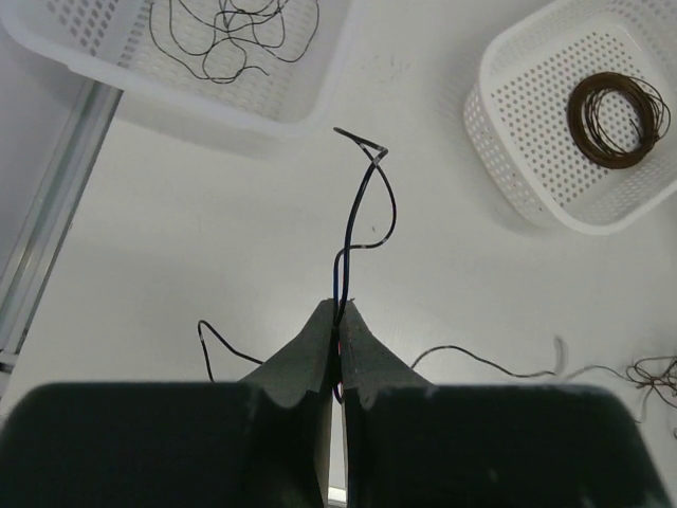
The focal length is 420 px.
point x=437, y=388 depth estimate (millimetres): 33
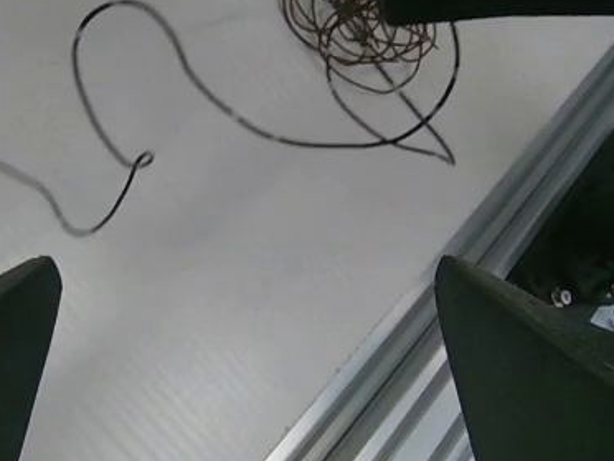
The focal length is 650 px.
point x=352, y=154 depth estimate (millimetres): 395
